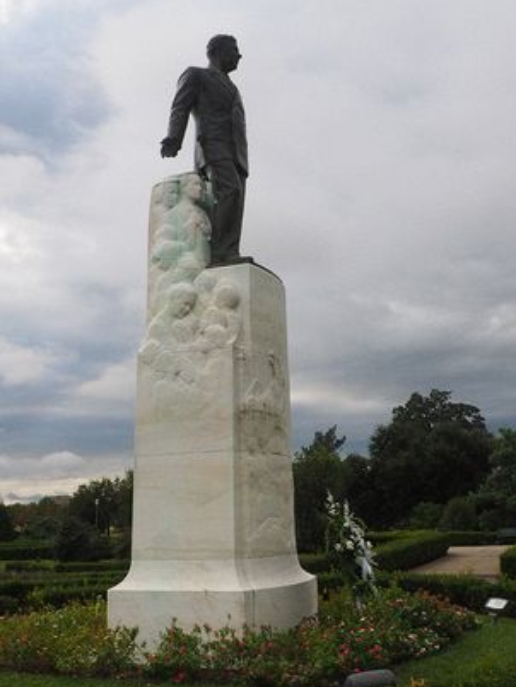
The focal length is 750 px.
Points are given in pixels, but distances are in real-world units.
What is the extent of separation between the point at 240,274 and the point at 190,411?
5.34 ft

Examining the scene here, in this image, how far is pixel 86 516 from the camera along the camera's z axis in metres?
55.4

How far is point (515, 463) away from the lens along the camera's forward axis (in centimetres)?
3590

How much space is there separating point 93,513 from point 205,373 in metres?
50.6

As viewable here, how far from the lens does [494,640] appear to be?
26.9 ft

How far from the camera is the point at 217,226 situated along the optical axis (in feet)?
29.1

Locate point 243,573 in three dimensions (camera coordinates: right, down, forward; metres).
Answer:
(-0.15, 2.33, 7.49)

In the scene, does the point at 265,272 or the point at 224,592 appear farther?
the point at 265,272

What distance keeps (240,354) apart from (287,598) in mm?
2620

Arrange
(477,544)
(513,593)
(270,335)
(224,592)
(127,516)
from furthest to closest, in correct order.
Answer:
(127,516)
(477,544)
(513,593)
(270,335)
(224,592)

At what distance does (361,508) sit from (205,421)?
37.9 metres

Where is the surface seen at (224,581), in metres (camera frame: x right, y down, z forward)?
(-0.33, 2.38, 7.39)

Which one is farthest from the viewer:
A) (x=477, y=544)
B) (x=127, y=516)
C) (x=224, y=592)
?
(x=127, y=516)

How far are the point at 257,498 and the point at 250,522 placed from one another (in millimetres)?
269

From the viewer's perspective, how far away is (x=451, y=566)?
837 inches

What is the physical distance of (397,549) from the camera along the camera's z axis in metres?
19.8

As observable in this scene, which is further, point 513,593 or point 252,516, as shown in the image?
point 513,593

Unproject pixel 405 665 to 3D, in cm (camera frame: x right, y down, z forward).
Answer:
(141, 308, 696)

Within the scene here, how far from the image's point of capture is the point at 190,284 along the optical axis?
8.54m

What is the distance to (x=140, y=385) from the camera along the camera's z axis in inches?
333

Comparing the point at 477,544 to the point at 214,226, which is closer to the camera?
the point at 214,226

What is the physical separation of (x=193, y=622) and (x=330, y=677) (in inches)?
65.4

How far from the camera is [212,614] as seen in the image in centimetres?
725
